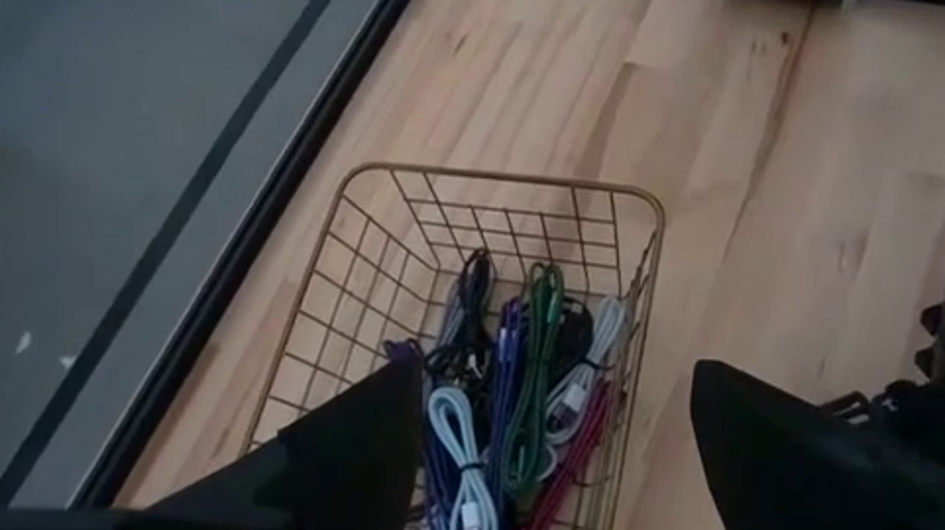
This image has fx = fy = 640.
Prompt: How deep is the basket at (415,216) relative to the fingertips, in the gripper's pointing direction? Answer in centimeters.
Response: Still 41 centimeters.

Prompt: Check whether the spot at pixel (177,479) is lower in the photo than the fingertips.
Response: Yes.

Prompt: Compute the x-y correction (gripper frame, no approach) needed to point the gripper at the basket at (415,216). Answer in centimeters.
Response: It's 9 centimeters left and 7 centimeters down.

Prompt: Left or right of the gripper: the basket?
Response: For the basket, it's left.

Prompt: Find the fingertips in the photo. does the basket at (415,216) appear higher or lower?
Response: The basket at (415,216) is higher in the photo.

